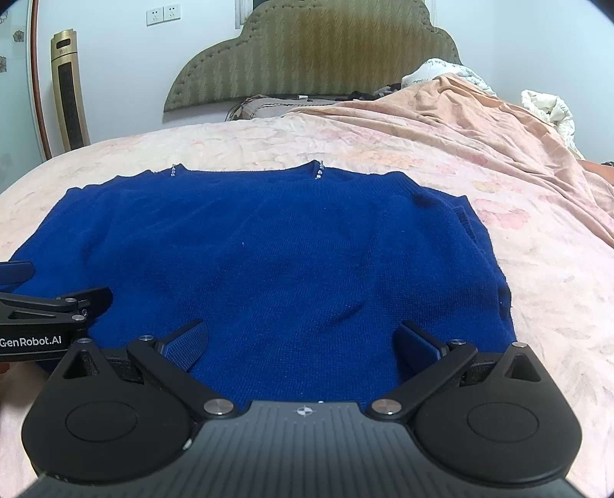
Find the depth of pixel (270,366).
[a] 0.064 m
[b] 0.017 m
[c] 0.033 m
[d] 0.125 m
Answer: d
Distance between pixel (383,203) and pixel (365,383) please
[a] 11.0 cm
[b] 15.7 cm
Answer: b
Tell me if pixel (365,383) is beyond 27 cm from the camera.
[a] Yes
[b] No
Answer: b
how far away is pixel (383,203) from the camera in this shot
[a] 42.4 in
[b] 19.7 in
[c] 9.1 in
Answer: c
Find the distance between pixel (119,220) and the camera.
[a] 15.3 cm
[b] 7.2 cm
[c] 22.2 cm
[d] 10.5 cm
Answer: c
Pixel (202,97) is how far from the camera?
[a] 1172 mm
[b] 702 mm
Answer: a
